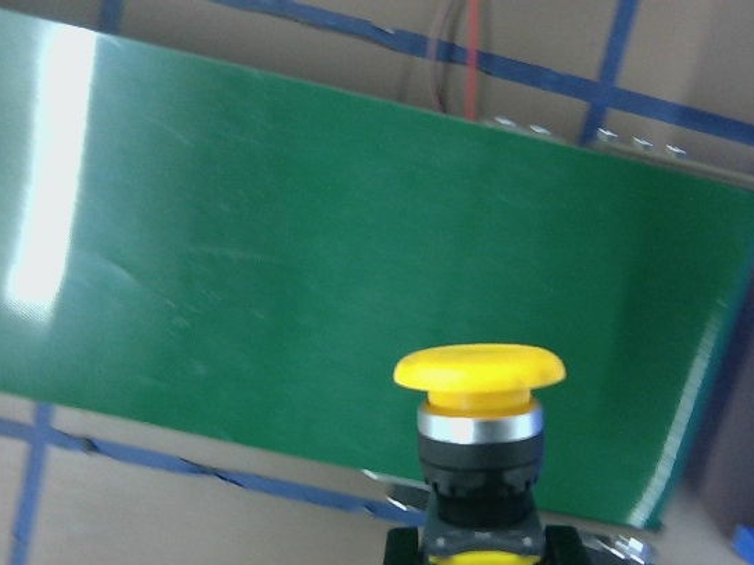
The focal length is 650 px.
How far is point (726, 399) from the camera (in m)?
0.346
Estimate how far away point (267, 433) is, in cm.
26.9
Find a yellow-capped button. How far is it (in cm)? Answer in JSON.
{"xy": [468, 381], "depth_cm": 14.1}
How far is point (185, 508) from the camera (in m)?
0.354
